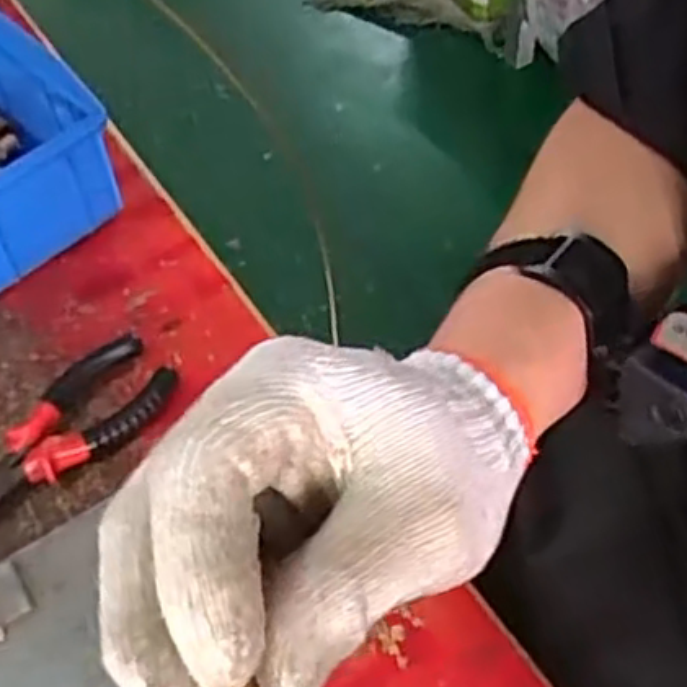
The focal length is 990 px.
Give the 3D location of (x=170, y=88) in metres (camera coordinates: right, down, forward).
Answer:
(-0.313, -0.463, 1.789)

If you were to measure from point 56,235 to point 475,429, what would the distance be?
0.385 metres

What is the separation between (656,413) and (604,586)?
0.164m

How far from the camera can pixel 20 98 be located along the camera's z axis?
66.0cm

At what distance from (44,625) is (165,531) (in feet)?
0.886

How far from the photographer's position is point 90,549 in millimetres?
488

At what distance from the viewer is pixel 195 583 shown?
0.733 feet

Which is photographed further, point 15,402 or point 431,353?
point 15,402

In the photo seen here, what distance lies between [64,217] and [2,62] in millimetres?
135

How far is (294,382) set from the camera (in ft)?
0.862

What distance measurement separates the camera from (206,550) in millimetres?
227

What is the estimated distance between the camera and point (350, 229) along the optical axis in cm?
159.6

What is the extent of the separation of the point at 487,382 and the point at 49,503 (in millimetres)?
292

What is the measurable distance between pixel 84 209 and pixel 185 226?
0.065 meters

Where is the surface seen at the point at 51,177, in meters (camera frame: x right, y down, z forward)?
(-0.165, -0.095, 0.563)

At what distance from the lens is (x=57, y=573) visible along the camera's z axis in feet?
1.589

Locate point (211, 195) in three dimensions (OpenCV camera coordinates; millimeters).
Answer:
(-219, -249, 1650)

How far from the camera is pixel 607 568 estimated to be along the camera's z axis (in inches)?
19.35

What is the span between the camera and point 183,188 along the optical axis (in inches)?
65.77
